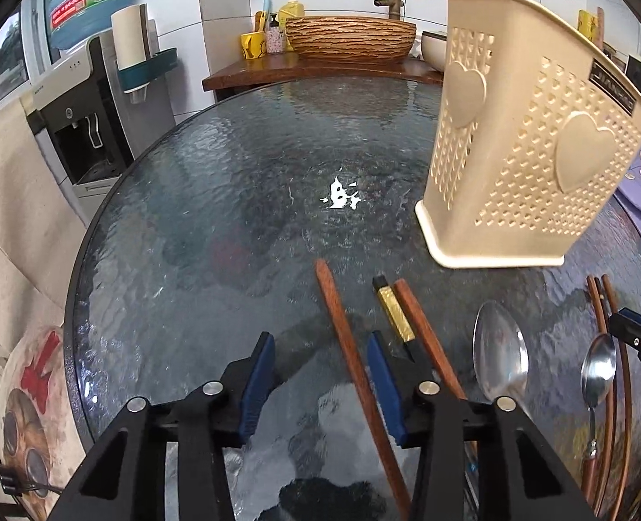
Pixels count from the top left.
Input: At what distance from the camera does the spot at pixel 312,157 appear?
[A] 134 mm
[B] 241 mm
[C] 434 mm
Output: B
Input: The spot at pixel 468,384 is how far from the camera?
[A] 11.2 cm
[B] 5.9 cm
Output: A
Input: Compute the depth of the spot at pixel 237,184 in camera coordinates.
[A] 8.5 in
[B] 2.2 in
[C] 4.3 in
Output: A
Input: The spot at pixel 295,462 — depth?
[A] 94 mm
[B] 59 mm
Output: A
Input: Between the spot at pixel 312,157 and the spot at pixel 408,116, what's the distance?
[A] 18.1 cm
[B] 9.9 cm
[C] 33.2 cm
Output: A
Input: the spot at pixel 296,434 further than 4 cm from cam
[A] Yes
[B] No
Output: A
